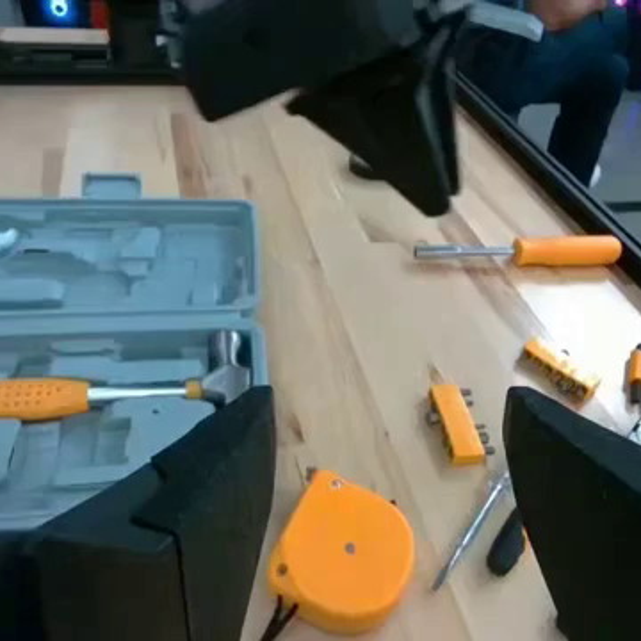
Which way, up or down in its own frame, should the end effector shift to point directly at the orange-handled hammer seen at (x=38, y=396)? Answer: down
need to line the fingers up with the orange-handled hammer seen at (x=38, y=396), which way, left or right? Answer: left
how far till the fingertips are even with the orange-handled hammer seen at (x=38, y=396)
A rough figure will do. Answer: approx. 6 inches
